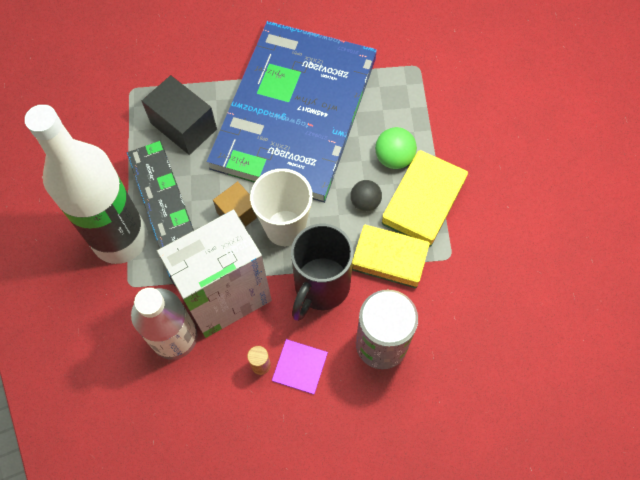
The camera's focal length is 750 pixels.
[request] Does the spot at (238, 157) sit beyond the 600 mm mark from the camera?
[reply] yes
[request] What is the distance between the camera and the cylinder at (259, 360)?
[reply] 889 mm
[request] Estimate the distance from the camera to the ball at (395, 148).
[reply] 993 mm
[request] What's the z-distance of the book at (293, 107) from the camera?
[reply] 1053 mm
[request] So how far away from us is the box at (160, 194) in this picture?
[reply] 986 mm
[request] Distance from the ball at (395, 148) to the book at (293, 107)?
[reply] 164 mm
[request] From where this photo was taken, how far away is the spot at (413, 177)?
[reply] 1004 mm
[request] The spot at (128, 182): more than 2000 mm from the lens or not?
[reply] no
